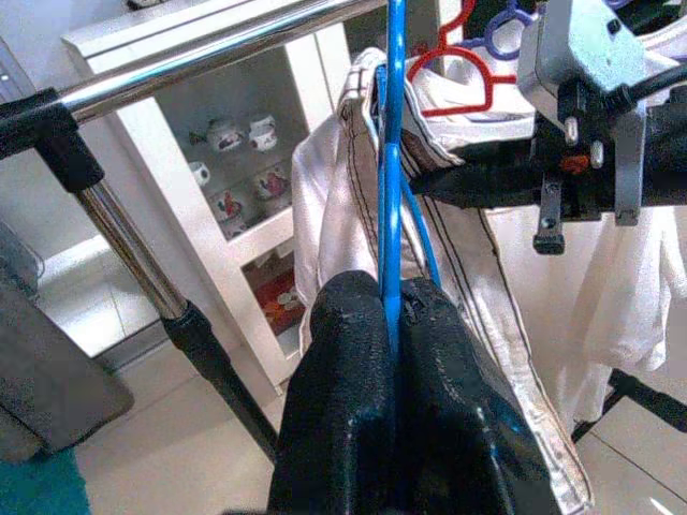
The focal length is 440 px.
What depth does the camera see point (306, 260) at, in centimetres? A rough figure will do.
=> The camera is 53 cm from point (306, 260).
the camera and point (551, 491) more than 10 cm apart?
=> no
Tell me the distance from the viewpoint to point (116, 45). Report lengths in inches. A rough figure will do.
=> It's about 24 in away.
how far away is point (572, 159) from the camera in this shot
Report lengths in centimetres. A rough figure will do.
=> Depth: 21 cm.
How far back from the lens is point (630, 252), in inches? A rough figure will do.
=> Roughly 17 in from the viewpoint.
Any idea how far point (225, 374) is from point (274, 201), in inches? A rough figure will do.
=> Looks like 26 in.
